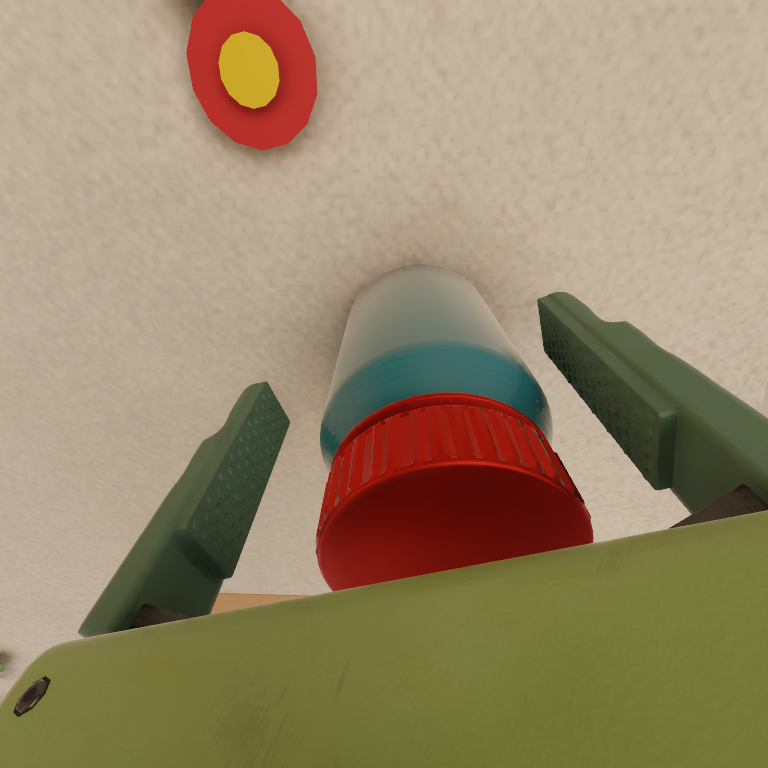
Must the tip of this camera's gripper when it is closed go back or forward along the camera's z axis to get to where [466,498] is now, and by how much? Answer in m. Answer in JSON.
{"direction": "back", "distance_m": 0.075}

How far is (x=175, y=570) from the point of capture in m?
0.088

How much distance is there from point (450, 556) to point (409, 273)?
112mm

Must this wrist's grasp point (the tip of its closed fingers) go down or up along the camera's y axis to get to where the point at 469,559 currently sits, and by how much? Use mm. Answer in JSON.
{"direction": "down", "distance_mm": 44}

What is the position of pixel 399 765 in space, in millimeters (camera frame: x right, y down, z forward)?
(1, 33, 33)

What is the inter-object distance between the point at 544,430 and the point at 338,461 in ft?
0.183

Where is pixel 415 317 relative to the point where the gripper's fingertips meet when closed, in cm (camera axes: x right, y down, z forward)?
(0.3, -1.3, -3.3)

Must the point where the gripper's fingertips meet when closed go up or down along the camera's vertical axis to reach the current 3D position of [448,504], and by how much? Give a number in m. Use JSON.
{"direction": "down", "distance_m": 0.030}

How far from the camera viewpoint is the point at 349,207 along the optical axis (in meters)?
0.156

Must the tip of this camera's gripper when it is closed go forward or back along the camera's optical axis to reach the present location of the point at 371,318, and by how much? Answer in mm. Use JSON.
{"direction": "back", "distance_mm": 18}

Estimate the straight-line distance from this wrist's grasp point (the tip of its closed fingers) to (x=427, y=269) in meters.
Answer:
0.045

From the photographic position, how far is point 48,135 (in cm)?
14.4

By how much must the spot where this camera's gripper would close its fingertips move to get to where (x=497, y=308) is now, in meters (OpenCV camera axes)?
(0.046, -0.029, 0.031)

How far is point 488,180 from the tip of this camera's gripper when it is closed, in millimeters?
82

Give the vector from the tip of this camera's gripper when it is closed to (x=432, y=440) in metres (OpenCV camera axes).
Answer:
(0.003, 0.018, -0.074)

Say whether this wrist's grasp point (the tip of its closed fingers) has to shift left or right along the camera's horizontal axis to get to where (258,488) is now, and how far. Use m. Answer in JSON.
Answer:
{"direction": "left", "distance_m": 0.048}

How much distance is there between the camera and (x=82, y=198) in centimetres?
15.5

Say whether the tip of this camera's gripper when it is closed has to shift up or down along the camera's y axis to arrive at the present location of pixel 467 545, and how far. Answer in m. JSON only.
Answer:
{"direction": "down", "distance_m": 0.040}

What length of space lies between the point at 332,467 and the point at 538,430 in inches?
2.02

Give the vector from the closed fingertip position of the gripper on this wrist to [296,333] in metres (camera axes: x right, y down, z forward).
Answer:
(-0.050, -0.018, 0.039)
